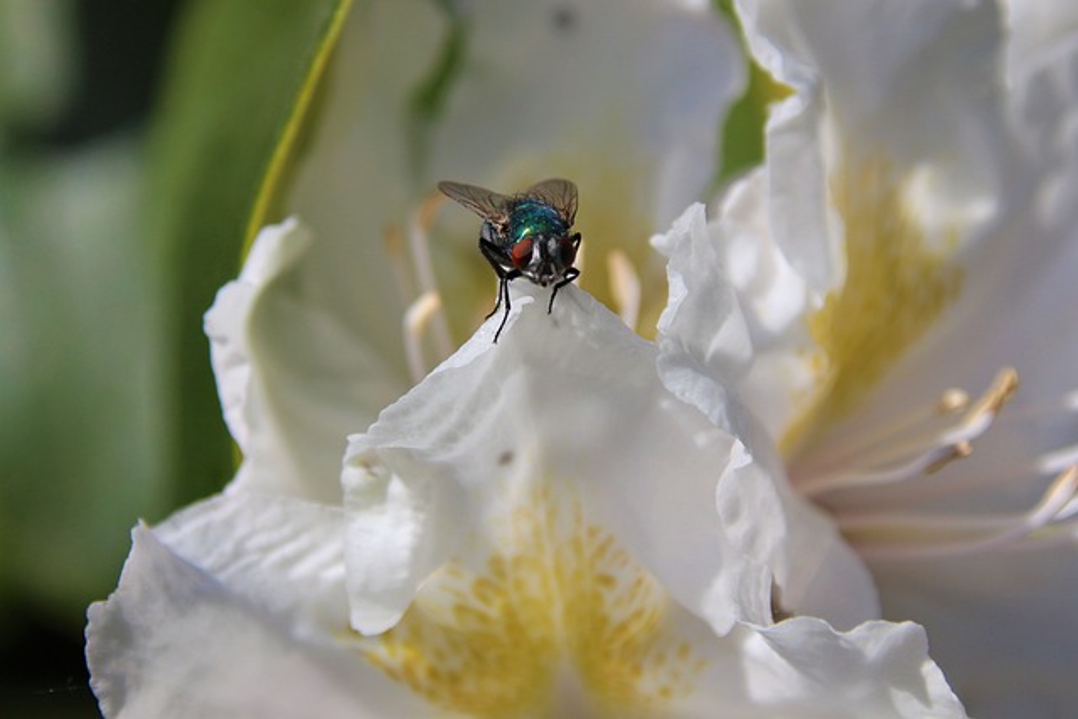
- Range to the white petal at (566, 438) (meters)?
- Looking through the camera, the white petal at (566, 438) is about 0.140 meters away.
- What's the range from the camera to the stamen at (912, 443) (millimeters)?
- The stamen at (912, 443) lies at roughly 177 millimeters from the camera.
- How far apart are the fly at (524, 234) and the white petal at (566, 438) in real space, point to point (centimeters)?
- The Euclidean distance from the fly at (524, 234) to the white petal at (566, 438) measures 1.3 centimeters.
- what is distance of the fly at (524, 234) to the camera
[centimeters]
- From the lens, the fly at (524, 234) is about 14.4 centimeters away.
